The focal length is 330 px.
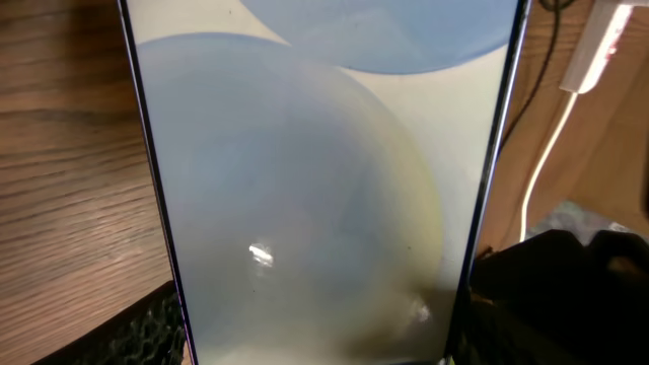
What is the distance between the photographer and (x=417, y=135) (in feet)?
0.23

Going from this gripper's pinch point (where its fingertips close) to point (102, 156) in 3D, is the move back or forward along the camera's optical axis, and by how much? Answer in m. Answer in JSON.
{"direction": "forward", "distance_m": 0.038}

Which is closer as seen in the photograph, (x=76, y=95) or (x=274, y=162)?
(x=274, y=162)

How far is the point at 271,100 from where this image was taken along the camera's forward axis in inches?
2.56

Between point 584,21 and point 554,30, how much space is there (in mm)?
71

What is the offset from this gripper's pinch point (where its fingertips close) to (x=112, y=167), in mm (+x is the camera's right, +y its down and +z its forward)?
(-88, -40, 42)

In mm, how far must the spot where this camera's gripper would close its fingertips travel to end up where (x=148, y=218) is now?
106

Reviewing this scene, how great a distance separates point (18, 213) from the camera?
4.90 inches

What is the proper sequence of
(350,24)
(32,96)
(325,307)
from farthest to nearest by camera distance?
(32,96), (325,307), (350,24)

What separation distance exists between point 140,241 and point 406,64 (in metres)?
0.15

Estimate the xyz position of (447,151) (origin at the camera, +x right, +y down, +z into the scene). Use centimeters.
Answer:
(2.6, -0.7, 7.0)

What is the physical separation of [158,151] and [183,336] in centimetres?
5.1

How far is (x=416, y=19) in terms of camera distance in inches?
2.39

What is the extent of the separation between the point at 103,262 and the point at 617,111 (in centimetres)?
87.6

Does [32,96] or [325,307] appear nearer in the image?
[325,307]

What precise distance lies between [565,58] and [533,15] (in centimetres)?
12.5

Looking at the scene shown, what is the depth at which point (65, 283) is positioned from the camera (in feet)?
0.49

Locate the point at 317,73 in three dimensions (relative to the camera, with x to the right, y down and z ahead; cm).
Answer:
(-0.1, -2.1, 6.4)

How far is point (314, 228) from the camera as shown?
0.08 m

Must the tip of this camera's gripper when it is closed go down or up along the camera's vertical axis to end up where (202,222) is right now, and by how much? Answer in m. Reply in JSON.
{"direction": "up", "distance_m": 0.025}

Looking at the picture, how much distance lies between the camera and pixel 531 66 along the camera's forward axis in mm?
332

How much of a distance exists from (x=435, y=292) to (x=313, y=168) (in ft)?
0.15

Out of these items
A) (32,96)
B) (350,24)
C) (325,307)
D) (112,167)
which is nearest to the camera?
(350,24)

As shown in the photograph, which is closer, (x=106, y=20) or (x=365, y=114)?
(x=365, y=114)

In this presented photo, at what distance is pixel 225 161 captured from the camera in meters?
0.07

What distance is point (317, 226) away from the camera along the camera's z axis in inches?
2.97

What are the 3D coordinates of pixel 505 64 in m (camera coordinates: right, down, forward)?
(0.035, -0.023, 0.064)
